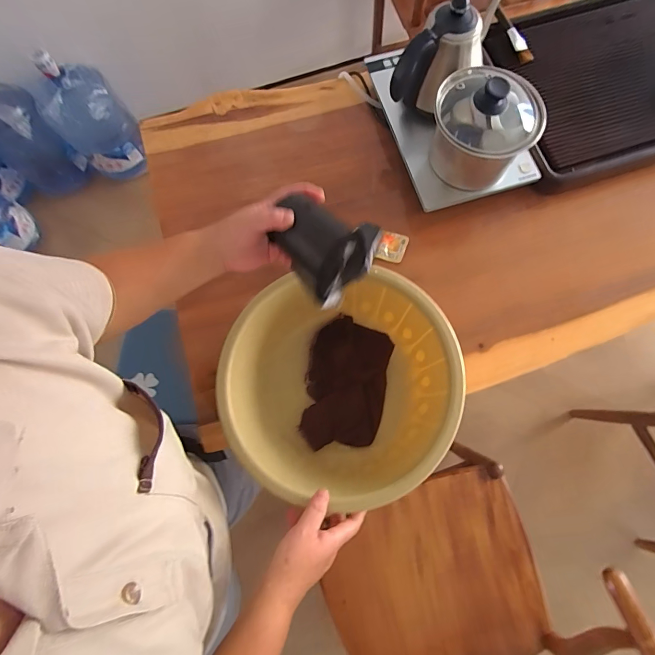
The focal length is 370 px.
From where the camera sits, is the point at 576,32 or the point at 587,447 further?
the point at 587,447

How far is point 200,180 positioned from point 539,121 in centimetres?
64.8

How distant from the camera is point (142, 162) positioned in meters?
1.69

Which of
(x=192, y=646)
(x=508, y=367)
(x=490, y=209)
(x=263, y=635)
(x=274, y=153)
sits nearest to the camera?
(x=192, y=646)

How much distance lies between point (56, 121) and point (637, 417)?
217.9 cm

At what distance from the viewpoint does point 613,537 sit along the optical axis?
4.078 feet

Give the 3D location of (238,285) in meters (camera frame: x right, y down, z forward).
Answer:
(-0.162, -0.080, 0.695)

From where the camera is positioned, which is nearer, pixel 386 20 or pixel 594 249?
pixel 594 249

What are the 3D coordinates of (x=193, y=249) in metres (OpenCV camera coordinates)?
(-0.152, -0.091, 0.434)

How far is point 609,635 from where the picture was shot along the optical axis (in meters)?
0.65

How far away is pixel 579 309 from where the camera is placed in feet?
2.12

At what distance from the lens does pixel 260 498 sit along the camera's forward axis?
1.26 m

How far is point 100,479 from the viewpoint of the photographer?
9.64 inches

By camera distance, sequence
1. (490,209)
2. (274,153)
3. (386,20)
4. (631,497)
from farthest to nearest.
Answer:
(386,20) → (631,497) → (274,153) → (490,209)

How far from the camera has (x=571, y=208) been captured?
2.265ft

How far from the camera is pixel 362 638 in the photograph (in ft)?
2.82

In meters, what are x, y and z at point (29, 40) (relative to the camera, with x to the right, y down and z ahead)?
(-0.933, -0.904, 1.185)

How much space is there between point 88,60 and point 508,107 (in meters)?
1.68

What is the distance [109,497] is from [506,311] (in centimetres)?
62.6

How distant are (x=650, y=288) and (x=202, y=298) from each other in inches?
32.50

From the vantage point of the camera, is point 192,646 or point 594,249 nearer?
point 192,646

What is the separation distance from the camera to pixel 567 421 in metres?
1.33

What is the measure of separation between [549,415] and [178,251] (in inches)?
56.05
